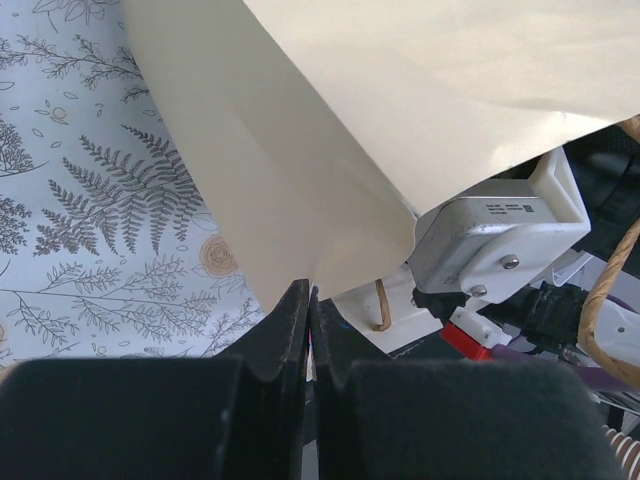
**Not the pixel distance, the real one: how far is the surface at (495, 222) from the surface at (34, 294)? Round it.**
Looks like 30 centimetres.

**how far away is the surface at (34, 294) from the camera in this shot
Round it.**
Depth: 28 centimetres.

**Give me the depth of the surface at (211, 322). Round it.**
It's roughly 36 centimetres from the lens.

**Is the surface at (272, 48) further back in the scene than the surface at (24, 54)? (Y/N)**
N

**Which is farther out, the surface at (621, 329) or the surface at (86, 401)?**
Farther: the surface at (621, 329)

